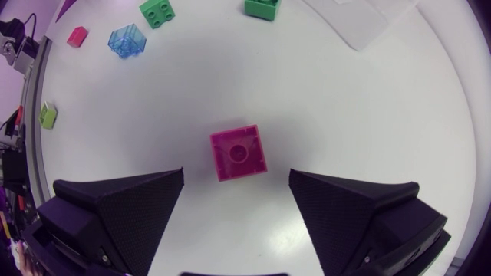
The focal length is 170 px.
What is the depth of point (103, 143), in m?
0.140
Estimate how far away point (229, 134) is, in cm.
11.4
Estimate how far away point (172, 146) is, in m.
0.137
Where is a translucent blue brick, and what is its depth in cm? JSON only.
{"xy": [126, 42], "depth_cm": 13.4}
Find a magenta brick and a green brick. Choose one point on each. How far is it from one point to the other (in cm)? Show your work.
Magenta brick: pixel (235, 142), depth ~ 11.5 cm
Green brick: pixel (261, 8), depth ~ 14.0 cm
Offset across the image ~ 12.9 cm
Depth offset = 14.0 - 11.5 = 2.5 cm
Total distance = sqrt(offset across the image**2 + depth offset**2) = sqrt(12.9**2 + 2.5**2) = 13.1 cm
